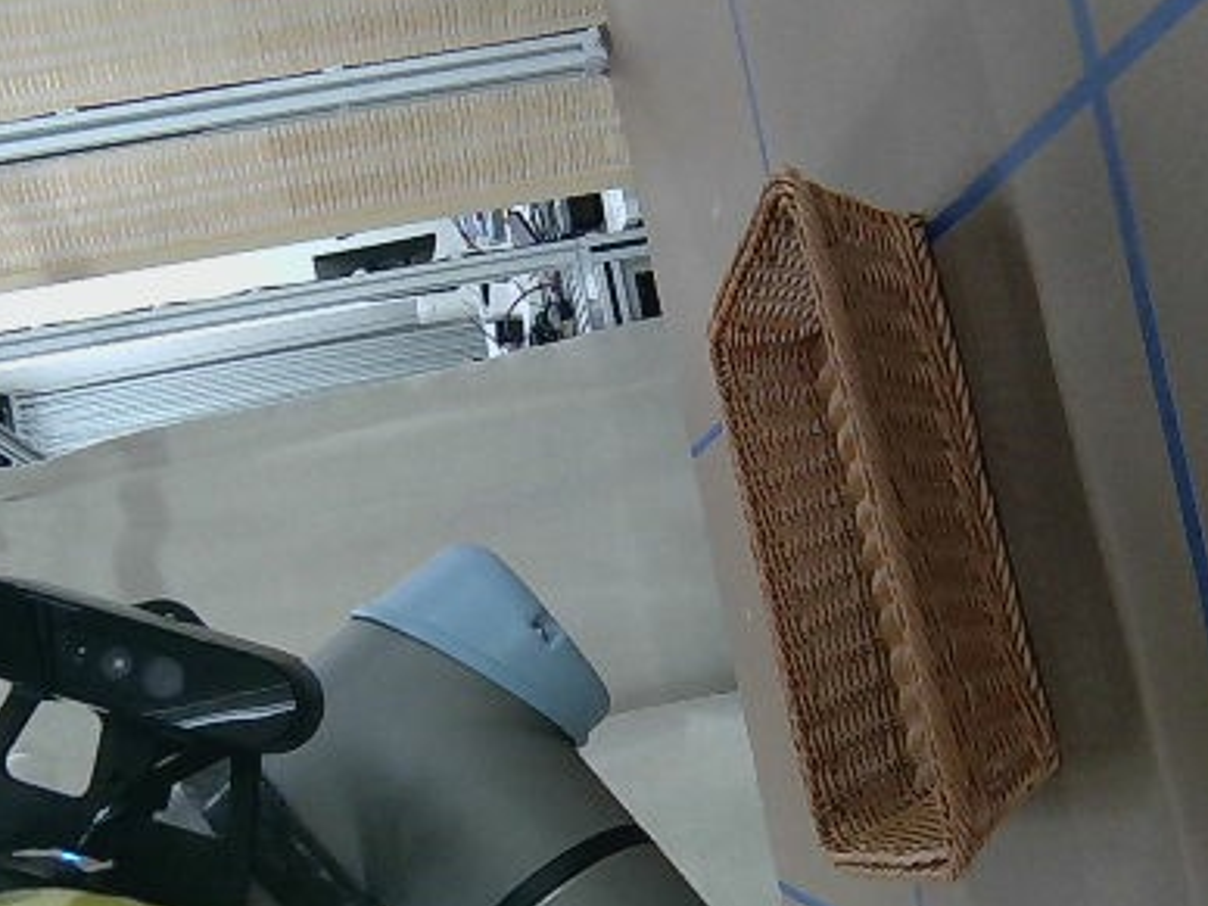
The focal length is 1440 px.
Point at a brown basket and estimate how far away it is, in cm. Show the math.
Location: (935, 683)
Edge pixels: (781, 177), (958, 874)
Span in the image = √((958 - 781)² + (874 - 177)²) = 719 px
True span ≈ 32.7 cm
Distance from the camera = focal length × true span / span in the image = 1440 × 32.7 / 719 = 65.5 cm
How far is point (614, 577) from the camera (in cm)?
187.7
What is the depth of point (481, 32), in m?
1.775
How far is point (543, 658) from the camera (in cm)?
43.4
